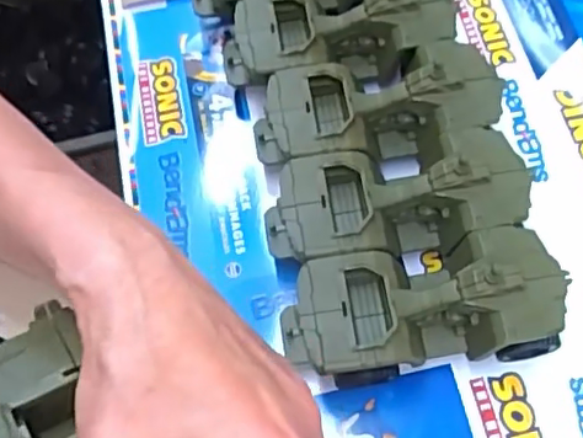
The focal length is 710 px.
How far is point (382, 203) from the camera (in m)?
0.48
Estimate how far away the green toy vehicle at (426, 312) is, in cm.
48.2
